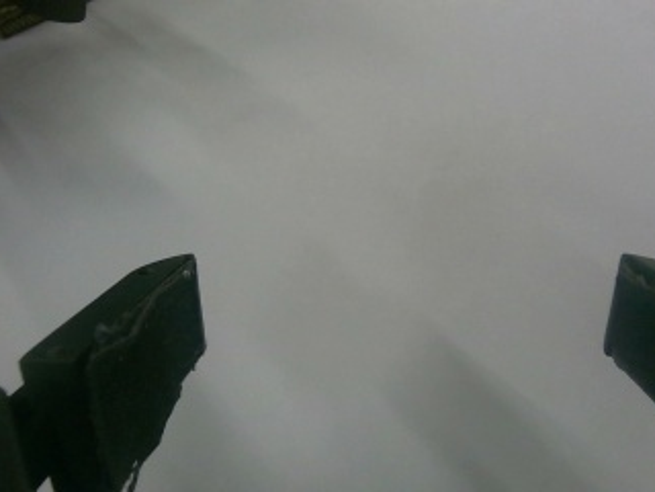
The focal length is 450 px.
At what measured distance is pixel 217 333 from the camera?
0.166m

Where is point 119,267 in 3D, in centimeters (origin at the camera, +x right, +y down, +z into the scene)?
(-8.4, 0.9, 18.9)

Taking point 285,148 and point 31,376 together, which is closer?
point 31,376

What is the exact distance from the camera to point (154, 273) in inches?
3.35

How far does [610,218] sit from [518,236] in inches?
1.46

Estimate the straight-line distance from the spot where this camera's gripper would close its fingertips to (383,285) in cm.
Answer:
5.5

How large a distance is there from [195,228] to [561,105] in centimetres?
17.5

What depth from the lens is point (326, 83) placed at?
23.1 centimetres

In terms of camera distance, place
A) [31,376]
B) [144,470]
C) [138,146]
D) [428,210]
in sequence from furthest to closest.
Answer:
[138,146], [428,210], [144,470], [31,376]

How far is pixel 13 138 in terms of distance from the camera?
24.5 cm

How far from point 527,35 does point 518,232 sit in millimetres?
128

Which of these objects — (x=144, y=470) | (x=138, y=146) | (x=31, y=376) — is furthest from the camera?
(x=138, y=146)

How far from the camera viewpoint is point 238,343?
16.3 centimetres

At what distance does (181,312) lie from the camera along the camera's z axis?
85 millimetres

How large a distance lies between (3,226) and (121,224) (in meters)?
0.058

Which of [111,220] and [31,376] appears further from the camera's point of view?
[111,220]

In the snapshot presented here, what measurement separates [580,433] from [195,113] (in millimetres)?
217

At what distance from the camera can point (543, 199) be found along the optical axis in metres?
0.173

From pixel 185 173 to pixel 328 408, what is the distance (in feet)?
0.420

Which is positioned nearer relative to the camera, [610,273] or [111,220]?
[610,273]

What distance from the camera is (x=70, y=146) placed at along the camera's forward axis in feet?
0.768

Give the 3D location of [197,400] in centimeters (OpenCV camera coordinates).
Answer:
(-4.4, 5.3, 15.5)

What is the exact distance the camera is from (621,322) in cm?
8.0

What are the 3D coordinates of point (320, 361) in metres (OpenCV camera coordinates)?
(-0.002, 0.040, 0.154)

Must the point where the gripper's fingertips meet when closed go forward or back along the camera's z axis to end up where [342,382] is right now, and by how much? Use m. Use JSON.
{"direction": "forward", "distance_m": 0.038}

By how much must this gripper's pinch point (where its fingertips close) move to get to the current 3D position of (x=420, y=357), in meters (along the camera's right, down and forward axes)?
(0.013, 0.031, 0.038)

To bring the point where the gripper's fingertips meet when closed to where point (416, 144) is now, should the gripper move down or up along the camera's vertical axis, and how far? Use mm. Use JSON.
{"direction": "up", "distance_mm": 52}
